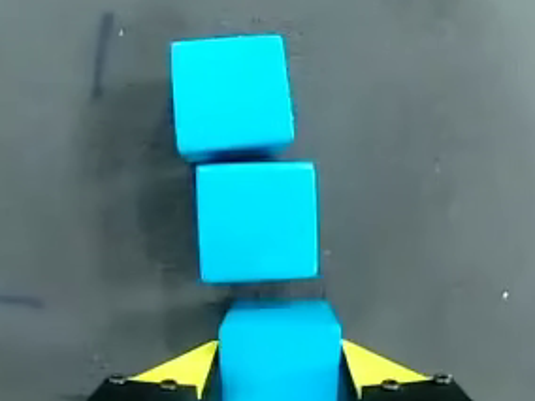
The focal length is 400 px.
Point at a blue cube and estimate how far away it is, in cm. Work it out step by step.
Position in the image: (232, 104)
Endpoints: (174, 102), (288, 90)
Span in the image = √((288 − 174)² + (102 − 90)²) = 115 px
Physical span ≈ 2.9 cm
Depth = focal length × physical span / span in the image = 400 × 2.9 / 115 = 10.1 cm
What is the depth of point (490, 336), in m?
0.140
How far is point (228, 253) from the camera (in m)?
0.098
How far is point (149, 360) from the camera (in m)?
0.122
